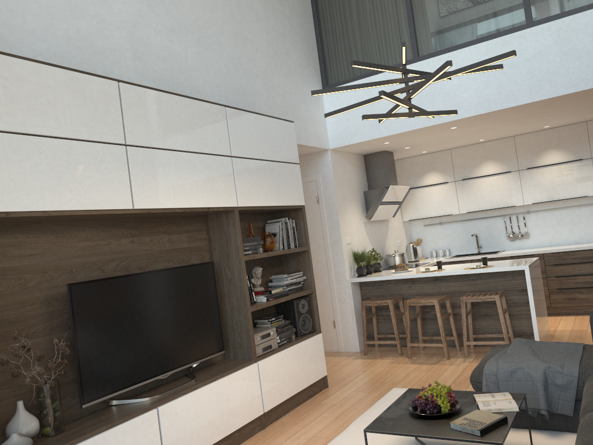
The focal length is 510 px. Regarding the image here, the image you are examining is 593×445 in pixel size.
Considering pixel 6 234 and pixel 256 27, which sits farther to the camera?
pixel 256 27

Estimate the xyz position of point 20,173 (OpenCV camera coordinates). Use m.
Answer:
(-1.35, -0.24, 2.52)

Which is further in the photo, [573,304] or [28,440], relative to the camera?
[573,304]

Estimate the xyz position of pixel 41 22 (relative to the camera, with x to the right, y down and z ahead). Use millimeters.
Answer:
(-1542, -1209, 3103)

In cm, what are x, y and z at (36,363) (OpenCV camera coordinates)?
(-132, 71, 261)

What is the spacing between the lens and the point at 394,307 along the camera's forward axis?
597cm

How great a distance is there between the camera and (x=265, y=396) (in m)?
3.91

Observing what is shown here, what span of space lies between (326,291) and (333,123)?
200cm

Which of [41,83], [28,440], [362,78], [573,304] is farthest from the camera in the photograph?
[573,304]

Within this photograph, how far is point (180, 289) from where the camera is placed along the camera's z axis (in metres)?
3.58

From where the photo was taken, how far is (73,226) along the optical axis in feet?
10.2

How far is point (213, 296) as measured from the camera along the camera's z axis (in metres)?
3.85

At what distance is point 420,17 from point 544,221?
340 centimetres

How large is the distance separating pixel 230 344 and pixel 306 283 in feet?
3.48

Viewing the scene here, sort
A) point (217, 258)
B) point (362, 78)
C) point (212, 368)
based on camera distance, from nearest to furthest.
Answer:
point (212, 368) < point (217, 258) < point (362, 78)

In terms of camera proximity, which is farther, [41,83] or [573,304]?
[573,304]

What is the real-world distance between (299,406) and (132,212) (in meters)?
2.25

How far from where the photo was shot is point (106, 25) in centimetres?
352

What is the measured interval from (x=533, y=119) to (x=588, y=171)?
1.31m

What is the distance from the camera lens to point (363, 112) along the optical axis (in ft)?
19.2

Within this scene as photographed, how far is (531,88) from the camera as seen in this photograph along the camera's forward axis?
16.1ft

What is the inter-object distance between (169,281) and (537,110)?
4183mm

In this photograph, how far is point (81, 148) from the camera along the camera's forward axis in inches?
111
